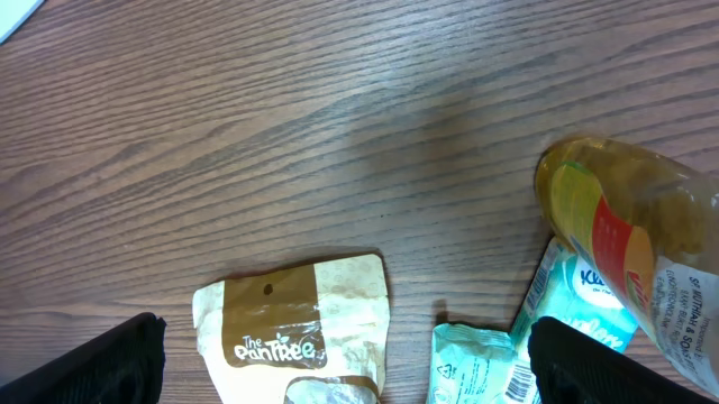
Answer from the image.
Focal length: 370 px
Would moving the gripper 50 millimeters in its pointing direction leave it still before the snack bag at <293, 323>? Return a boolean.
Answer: True
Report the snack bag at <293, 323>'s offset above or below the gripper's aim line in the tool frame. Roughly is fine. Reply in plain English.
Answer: You'd move 96 millimeters down.
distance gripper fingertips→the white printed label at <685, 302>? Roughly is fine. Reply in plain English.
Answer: It measures 82 millimeters.
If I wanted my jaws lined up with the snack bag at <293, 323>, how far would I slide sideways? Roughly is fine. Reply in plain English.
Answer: Probably 40 millimeters left.
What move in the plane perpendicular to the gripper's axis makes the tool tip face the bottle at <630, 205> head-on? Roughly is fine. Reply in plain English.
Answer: 89 millimeters right and 21 millimeters up, roughly.
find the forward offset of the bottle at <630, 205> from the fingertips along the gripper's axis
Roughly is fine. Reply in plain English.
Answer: About 34 millimeters.
